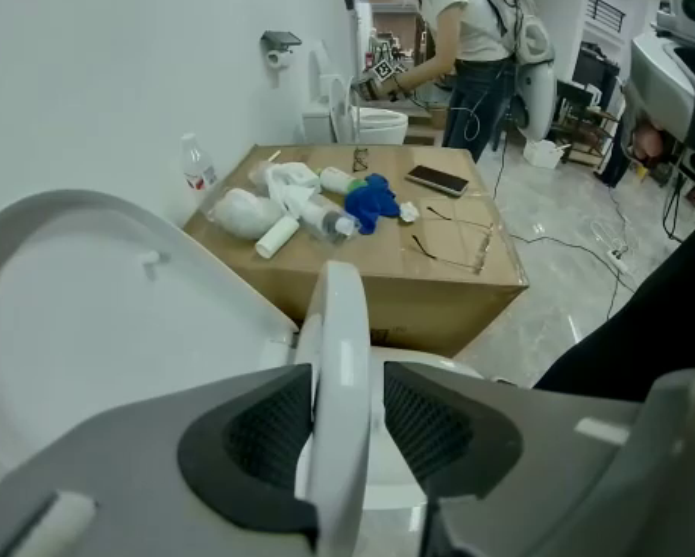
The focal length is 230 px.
Question: Camera distance of the surface at (211, 363)?
a. 69 cm
b. 33 cm
c. 16 cm
Answer: b

Question: which is deeper the surface at (396, 410) or the surface at (205, 287)
a. the surface at (396, 410)
b. the surface at (205, 287)
Answer: b

Question: How long would a straight line from the surface at (205, 287) to the surface at (433, 141) be?
a. 457 cm
b. 138 cm
c. 251 cm
d. 832 cm
Answer: c

